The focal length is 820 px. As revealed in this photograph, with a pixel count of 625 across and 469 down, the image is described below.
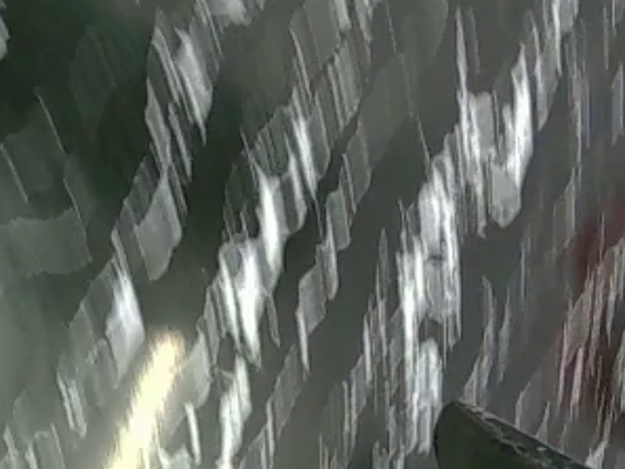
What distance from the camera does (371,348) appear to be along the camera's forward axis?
0.41m

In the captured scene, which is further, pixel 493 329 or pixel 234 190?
pixel 493 329

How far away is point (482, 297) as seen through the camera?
0.46 metres

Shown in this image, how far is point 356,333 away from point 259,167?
10.2 cm

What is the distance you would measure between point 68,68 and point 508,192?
0.25 metres

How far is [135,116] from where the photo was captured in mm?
314

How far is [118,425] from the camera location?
329 millimetres

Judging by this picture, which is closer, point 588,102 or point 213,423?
point 213,423

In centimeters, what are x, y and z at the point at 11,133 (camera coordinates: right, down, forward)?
(-10.7, -3.6, 28.5)

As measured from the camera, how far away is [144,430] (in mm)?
337

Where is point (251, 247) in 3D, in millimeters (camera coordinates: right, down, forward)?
(-27, 6, 357)

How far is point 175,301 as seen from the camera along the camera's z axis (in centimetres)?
33.7

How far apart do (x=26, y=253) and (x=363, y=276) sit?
16.7 cm

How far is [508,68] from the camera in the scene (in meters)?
0.44

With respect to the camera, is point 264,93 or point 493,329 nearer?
point 264,93

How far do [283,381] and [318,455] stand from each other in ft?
0.16

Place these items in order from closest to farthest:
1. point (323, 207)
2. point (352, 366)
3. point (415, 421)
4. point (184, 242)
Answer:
point (184, 242), point (323, 207), point (352, 366), point (415, 421)

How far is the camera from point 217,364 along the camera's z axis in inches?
13.98

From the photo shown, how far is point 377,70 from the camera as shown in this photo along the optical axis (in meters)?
0.39

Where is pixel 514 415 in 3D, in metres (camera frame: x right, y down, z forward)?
(0.118, 0.107, 0.492)

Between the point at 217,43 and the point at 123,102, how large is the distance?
48 millimetres

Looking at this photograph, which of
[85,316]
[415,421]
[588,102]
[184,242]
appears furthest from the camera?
[588,102]

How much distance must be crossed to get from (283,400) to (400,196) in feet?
0.37
